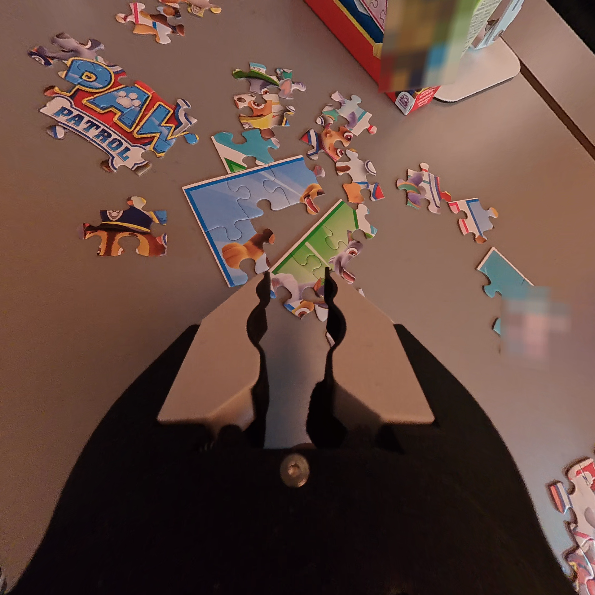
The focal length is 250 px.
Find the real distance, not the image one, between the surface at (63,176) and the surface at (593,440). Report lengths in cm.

42.2cm.

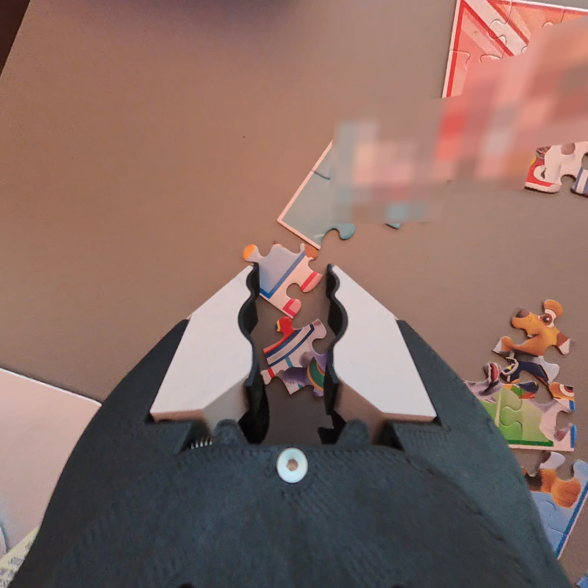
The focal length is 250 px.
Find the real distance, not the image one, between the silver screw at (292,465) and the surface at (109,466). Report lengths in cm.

3.9cm.

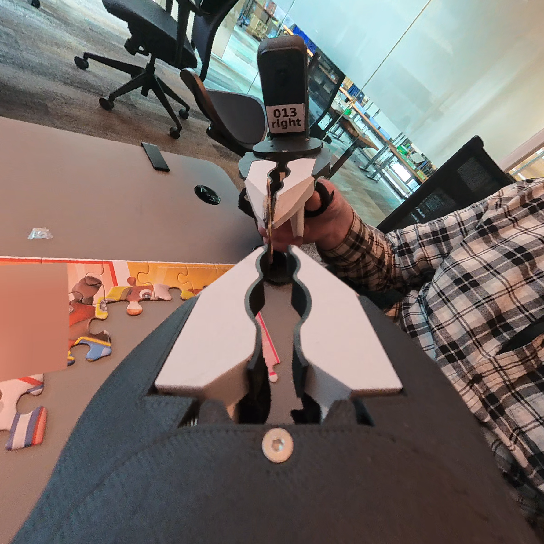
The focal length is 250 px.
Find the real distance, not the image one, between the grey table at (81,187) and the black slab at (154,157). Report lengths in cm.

10.4cm.

